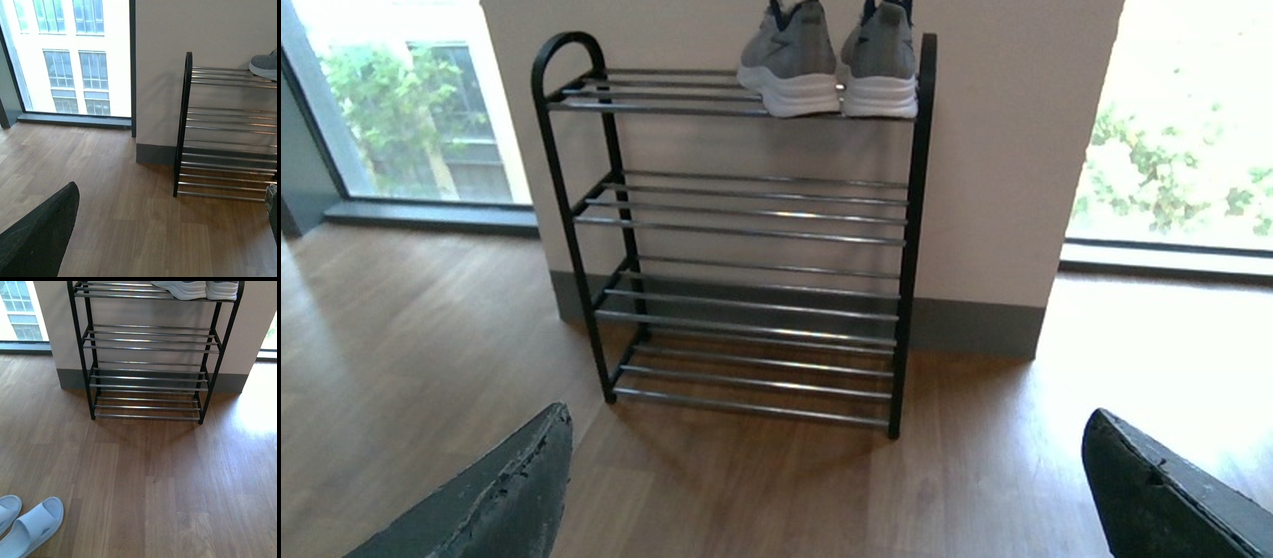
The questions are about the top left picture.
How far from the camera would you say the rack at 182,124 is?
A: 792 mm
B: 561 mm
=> A
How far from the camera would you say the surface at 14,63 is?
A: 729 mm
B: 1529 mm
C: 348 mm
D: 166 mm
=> B
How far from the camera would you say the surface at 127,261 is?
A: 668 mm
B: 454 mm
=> A
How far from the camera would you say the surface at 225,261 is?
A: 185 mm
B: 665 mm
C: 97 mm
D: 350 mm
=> B
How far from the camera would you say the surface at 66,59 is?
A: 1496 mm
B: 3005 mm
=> A
